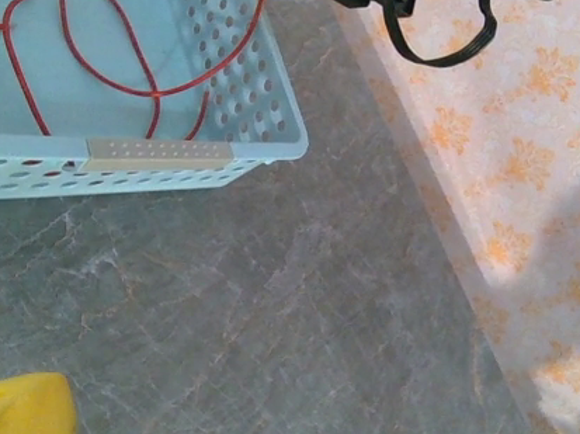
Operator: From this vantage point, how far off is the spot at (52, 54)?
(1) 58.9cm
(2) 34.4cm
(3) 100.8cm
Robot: (2) 34.4cm
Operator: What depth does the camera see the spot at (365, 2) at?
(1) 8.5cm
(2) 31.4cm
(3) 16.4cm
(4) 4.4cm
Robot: (2) 31.4cm
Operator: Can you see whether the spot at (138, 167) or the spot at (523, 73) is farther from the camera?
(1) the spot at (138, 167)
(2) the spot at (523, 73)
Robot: (2) the spot at (523, 73)
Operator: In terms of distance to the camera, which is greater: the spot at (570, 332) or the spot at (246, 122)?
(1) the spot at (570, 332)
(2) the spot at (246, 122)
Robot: (1) the spot at (570, 332)
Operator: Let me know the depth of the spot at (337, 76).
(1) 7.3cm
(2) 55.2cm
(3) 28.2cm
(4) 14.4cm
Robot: (2) 55.2cm
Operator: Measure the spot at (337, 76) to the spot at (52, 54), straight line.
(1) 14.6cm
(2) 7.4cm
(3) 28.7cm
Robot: (3) 28.7cm
